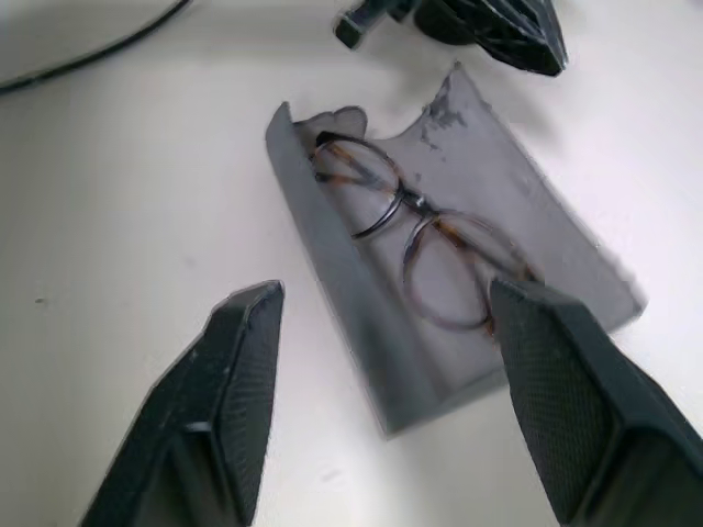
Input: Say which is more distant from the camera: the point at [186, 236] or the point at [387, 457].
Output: point at [186, 236]
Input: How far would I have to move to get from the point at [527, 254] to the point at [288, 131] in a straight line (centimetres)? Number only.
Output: 13.6
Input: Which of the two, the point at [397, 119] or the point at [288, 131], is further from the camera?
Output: point at [397, 119]
